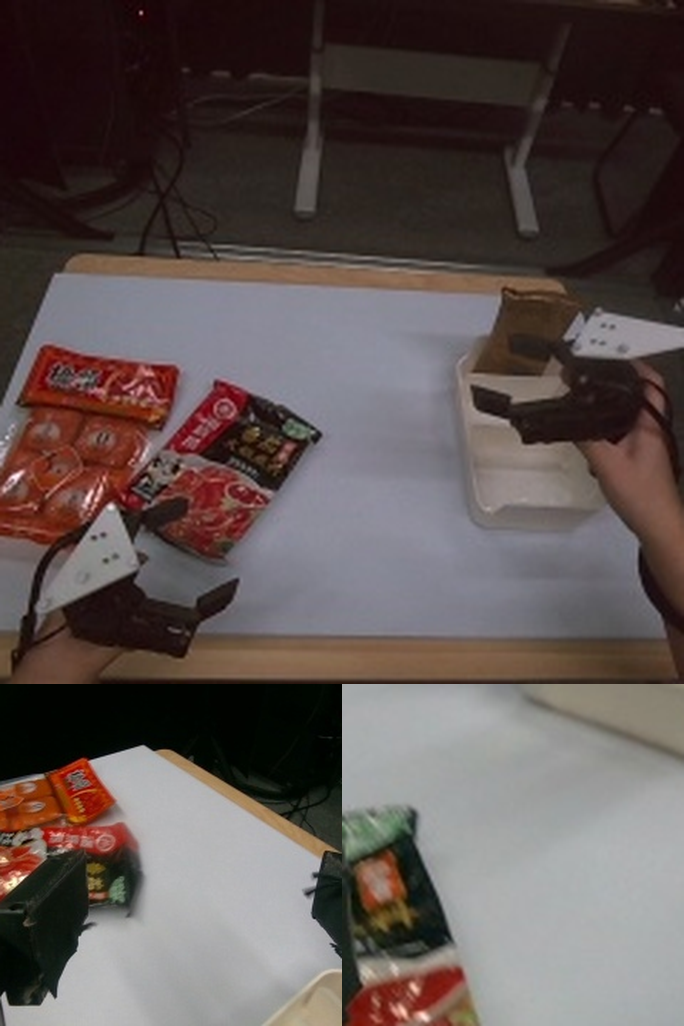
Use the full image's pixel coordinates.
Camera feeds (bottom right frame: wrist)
closer to viewer point [399, 1018] vs point [487, 944]: Point [399, 1018]
proximity winner point [440, 833] vs point [632, 942]: Point [632, 942]
point [502, 921] distance to camera: 284 millimetres
point [461, 912] depth from viewpoint: 290 millimetres
